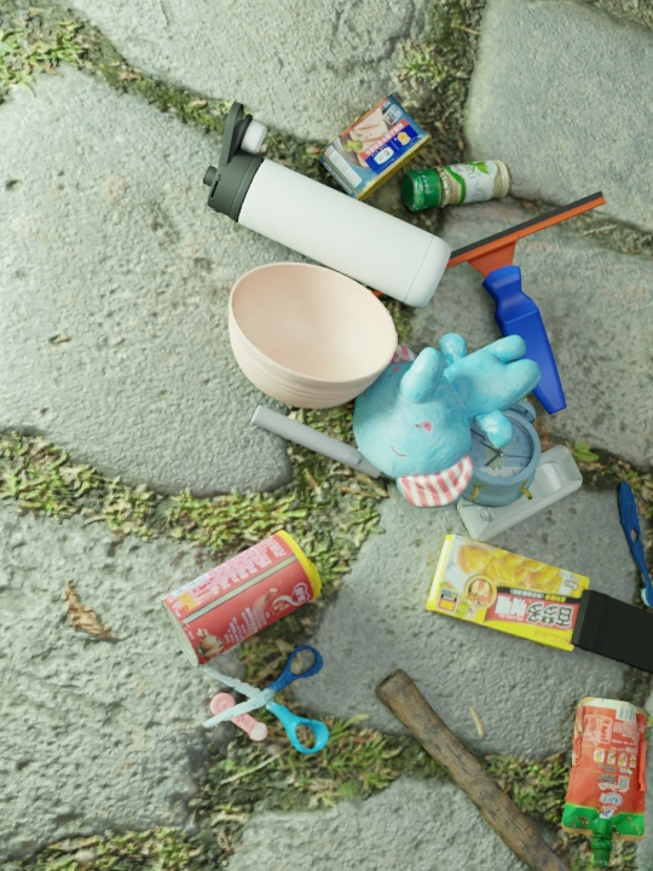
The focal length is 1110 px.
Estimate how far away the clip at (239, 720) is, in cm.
96.0
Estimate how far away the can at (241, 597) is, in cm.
95.8
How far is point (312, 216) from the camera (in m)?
0.98
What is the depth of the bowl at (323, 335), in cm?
99.3
